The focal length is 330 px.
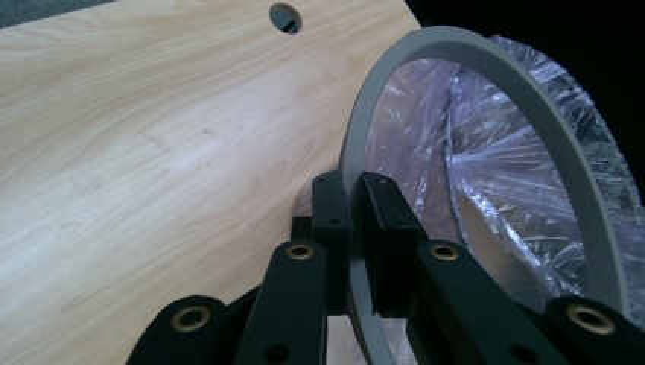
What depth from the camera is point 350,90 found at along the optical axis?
481 mm

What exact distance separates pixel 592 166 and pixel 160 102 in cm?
40.9

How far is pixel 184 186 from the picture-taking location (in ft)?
1.139

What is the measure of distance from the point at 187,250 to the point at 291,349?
1.044 feet

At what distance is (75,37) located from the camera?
33.3 centimetres

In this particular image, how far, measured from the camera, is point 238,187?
1.223ft

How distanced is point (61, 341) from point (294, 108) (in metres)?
0.332

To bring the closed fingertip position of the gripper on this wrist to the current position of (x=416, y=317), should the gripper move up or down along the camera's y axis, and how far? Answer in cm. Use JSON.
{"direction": "down", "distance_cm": 2.3}

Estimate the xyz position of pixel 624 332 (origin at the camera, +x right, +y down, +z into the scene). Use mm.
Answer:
(49, 24, 53)

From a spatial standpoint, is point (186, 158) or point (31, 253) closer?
point (31, 253)

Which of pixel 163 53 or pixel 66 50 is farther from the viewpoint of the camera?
pixel 163 53

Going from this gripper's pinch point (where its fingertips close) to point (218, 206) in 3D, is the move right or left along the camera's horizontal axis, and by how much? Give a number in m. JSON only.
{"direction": "left", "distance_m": 0.122}

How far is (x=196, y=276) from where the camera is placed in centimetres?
33.3

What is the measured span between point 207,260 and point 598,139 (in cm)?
36.5

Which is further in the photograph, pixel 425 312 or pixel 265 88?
pixel 265 88

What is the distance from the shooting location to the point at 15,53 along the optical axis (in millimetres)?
307

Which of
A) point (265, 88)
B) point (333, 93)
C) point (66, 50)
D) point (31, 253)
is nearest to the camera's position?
point (31, 253)

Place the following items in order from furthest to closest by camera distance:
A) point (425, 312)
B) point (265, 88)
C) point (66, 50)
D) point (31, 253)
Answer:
point (265, 88)
point (66, 50)
point (31, 253)
point (425, 312)

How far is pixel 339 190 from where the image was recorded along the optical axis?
0.096 metres

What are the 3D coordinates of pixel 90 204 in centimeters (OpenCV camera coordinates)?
(-21.6, 2.0, 30.6)

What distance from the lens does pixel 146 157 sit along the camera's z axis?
1.106 ft

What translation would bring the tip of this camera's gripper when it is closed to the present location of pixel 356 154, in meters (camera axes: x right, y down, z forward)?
(0.003, -0.018, 0.006)

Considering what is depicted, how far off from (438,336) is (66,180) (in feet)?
1.154

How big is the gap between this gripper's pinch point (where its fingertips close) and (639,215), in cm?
26.7

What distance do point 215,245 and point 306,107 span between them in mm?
212

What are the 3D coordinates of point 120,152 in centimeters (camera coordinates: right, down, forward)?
(-20.1, -3.0, 32.7)

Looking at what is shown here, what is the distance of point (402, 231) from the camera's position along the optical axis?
0.250ft
